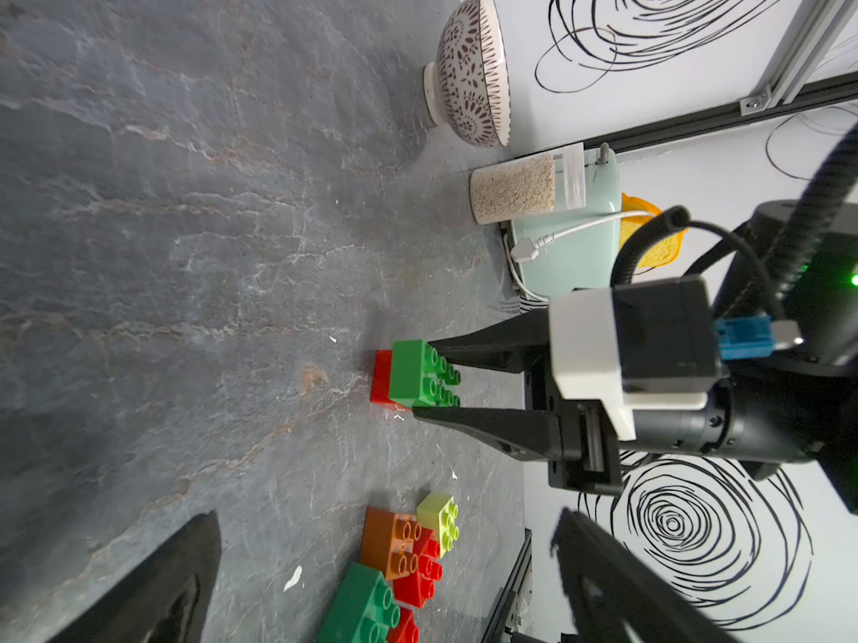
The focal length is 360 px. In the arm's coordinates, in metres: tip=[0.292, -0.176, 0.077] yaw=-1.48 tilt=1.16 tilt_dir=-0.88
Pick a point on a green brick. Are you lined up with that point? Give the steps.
Green brick: pixel (423, 374)
Going straight down, the gripper lands at: (209, 483)
Offset right in the image ≈ 0.102 m
Offset up in the image ≈ 0.032 m
Image right, in the arm's axes = (cos(yaw), sin(yaw)) = (cos(-1.48), sin(-1.48)) = (0.091, -0.996)
Image up, in the arm's axes = (-sin(yaw), cos(yaw)) = (0.996, 0.091)
Move = offset right · image right + offset up · image up = 0.102 · (0.091, -0.996) + 0.032 · (0.996, 0.091) = (0.041, -0.099) m
New position = tip + move = (0.292, -0.176) + (0.041, -0.099) = (0.333, -0.275) m
Length of the move = √(0.041² + (-0.099)²) = 0.107 m
Lined up (within 0.02 m)? 0.107 ≥ 0.02, so no
